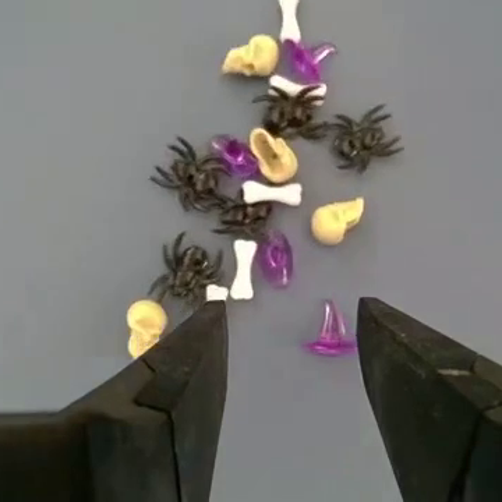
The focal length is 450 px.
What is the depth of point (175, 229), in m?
0.19
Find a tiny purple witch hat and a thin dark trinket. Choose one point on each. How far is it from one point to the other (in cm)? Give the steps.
Tiny purple witch hat: at (329, 346), depth ≈ 18.3 cm
Thin dark trinket: at (361, 144), depth ≈ 19.5 cm
Gap in the image plane ≈ 8.6 cm
Depth gap = 19.5 − 18.3 = 1.2 cm
Straight-line distance = √(gap in the image plane² + depth gap²) = √(8.6² + 1.2²) = 8.7 cm
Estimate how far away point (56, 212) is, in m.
0.20
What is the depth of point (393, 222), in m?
0.19
